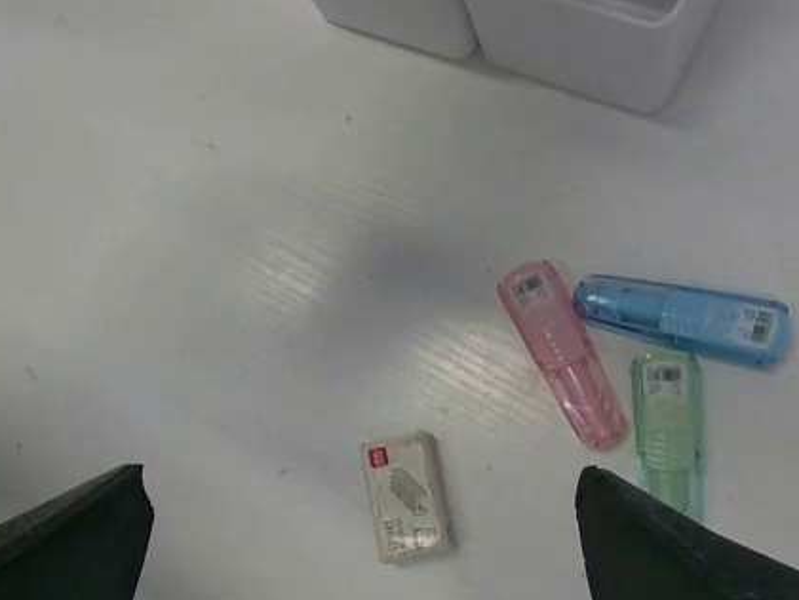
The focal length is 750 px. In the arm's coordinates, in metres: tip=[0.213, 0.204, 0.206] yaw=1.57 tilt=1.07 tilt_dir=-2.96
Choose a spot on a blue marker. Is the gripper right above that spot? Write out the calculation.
Blue marker: pixel (721, 326)
Where the gripper would land: (515, 503)
Error right in the image ~ 0.086 m
Error up in the image ~ 0.069 m
Image right, in the arm's axes = (cos(yaw), sin(yaw)) = (cos(1.57), sin(1.57)) = (0.001, 1.000)
Image up, in the arm's axes = (-sin(yaw), cos(yaw)) = (-1.000, 0.001)
Move = error right * image right + error up * image up = 0.086 * (0.001, 1.000) + 0.069 * (-1.000, 0.001) = (-0.069, 0.086) m
Target = tip + move = (0.213, 0.204) + (-0.069, 0.086) = (0.144, 0.290) m
Length of the move = sqrt((-0.069)**2 + 0.086**2) = 0.110 m
Lined up (within 0.02 m)? 0.110 >= 0.02, so no
